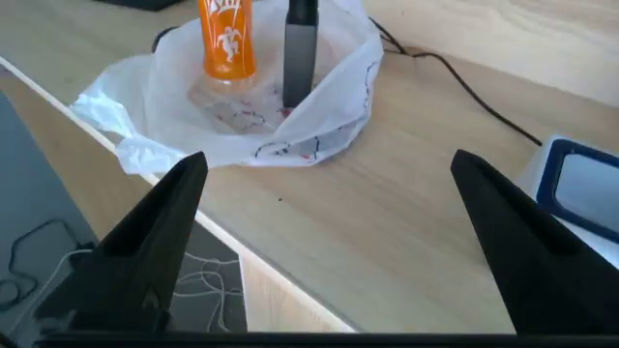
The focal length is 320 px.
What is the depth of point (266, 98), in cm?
36.0
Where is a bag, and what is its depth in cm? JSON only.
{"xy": [145, 115], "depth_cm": 27.5}
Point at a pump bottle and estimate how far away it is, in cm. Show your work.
Location: (301, 48)
Endpoints: (285, 53), (315, 56)
Span in the image = √((315 - 285)² + (56 - 53)²) = 30 px
Physical span ≈ 3.1 cm
Distance = focal length · physical span / span in the image = 320 · 3.1 / 30 = 33.1 cm
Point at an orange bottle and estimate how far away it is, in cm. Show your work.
Location: (229, 39)
Endpoints: (203, 41), (251, 38)
Span in the image = √((251 - 203)² + (41 - 38)²) = 48 px
Physical span ≈ 5.2 cm
Distance = focal length · physical span / span in the image = 320 · 5.2 / 48 = 34.7 cm
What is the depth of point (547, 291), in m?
0.073
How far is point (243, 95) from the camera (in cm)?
36.4
